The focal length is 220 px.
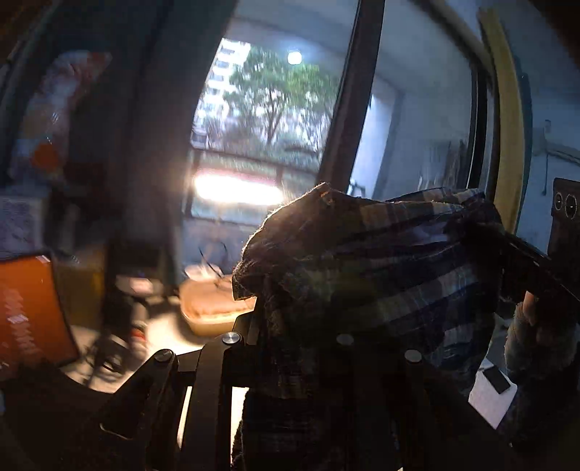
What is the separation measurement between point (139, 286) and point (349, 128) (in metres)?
0.61

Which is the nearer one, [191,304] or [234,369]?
[234,369]

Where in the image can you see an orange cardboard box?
[28, 311]

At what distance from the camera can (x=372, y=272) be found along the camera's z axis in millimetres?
112

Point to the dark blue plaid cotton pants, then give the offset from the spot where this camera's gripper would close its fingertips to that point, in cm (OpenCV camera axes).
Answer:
(362, 261), offset (3.9, -2.3, -1.7)

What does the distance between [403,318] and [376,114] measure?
2.66 m

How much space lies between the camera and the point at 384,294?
11.0 cm

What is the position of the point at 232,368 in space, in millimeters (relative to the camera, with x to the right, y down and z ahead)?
(-22, 50, 75)

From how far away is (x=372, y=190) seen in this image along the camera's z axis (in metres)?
2.22

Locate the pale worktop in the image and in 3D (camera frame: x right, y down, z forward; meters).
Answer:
(174, 341), at (-0.215, 0.191, 0.351)

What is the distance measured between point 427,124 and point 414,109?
258mm

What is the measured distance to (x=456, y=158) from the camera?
1.36 meters

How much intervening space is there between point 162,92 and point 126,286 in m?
0.33

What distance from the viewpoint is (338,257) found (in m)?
0.11

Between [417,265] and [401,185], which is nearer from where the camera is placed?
[417,265]

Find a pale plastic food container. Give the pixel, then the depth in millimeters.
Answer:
(214, 308), 399 millimeters

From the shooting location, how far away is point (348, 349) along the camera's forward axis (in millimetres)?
78

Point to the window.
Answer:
(268, 108)

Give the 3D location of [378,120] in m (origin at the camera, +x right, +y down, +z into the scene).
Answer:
(1.012, -1.340, 2.110)

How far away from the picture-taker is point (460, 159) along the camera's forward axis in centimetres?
133.3

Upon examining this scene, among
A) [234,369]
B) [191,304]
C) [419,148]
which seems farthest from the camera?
[419,148]

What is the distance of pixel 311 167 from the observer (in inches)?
24.84
